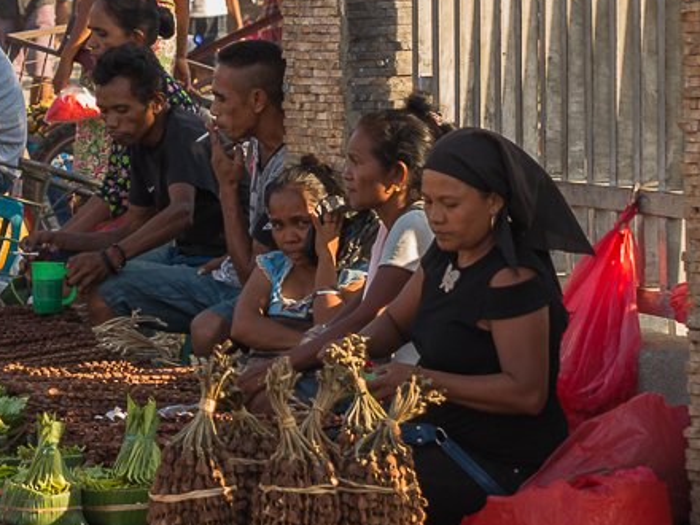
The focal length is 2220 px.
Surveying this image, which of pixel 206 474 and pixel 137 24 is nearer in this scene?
pixel 206 474

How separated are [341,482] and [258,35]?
23.2ft

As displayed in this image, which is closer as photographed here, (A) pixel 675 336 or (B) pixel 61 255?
(A) pixel 675 336

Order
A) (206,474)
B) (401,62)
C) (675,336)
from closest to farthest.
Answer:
(206,474) → (675,336) → (401,62)

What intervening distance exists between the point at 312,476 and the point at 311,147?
3390 mm

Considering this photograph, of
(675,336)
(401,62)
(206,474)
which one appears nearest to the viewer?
(206,474)

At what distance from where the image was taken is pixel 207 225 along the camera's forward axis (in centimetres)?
884

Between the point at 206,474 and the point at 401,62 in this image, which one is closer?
the point at 206,474

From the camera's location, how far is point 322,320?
7097 millimetres

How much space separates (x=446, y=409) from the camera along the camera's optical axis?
227 inches

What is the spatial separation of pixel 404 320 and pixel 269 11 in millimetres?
5614

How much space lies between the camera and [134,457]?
5839mm

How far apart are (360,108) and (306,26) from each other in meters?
0.43

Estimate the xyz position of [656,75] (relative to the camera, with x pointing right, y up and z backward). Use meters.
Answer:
(0.89, 0.54, -6.48)

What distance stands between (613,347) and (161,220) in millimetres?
2839

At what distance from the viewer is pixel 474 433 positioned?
5719 mm

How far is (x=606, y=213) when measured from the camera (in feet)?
22.4

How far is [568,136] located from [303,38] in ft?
5.56

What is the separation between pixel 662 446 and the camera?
5.74m

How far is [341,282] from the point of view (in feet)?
23.9

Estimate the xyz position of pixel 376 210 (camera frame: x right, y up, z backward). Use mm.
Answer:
(80, 157, -6760)

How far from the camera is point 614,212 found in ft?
22.2

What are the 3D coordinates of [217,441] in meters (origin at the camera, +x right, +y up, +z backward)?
(-0.31, -0.42, -5.18)
